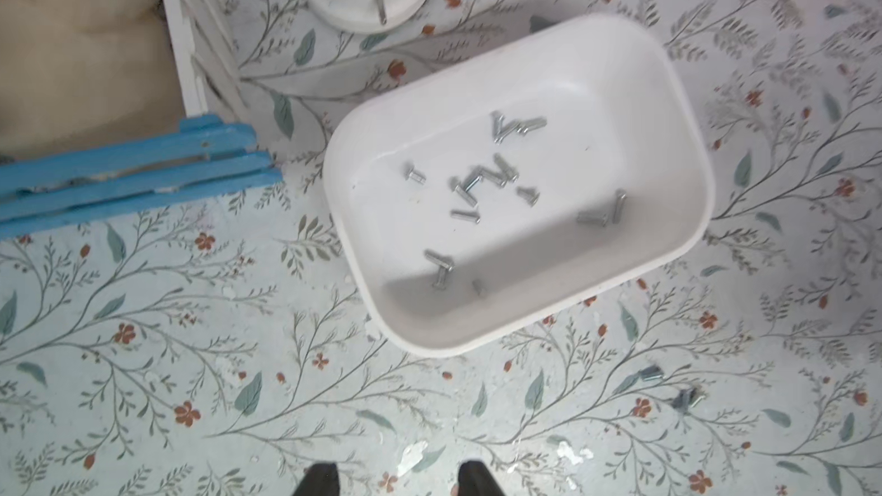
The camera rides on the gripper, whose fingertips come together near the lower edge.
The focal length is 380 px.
From the end effector fingertips to the screw near (432, 256) it is 21.5 centimetres.
